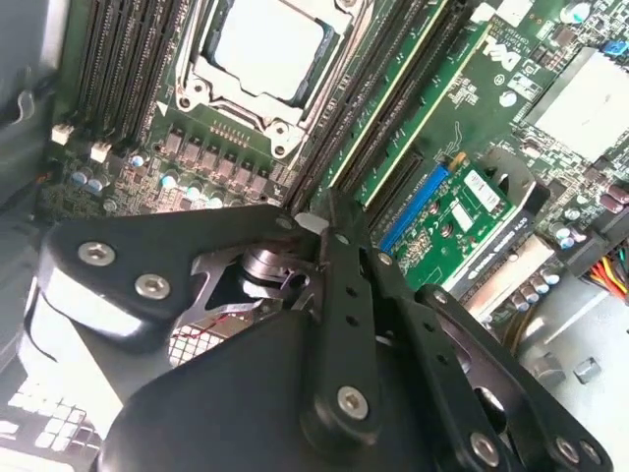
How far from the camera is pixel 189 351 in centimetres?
23.4

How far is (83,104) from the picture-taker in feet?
0.671

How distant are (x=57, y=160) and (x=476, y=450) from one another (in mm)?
252

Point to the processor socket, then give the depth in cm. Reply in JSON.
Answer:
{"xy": [267, 50], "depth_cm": 18.7}

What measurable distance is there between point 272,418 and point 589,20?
226 millimetres

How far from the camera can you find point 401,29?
0.185 metres

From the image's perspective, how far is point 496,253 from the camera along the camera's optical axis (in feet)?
0.562

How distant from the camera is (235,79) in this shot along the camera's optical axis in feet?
0.636

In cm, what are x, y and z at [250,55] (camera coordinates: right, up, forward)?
(-3.0, 8.6, 18.8)

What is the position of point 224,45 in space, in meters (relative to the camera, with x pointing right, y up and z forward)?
(-0.042, 0.090, 0.186)

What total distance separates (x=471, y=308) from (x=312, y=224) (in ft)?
0.587

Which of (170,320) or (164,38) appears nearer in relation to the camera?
(170,320)

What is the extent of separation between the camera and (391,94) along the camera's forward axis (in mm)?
199

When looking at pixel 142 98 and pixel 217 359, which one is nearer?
pixel 217 359

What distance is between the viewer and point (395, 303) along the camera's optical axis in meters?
0.105

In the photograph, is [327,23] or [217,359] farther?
[327,23]

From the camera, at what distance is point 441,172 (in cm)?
21.7
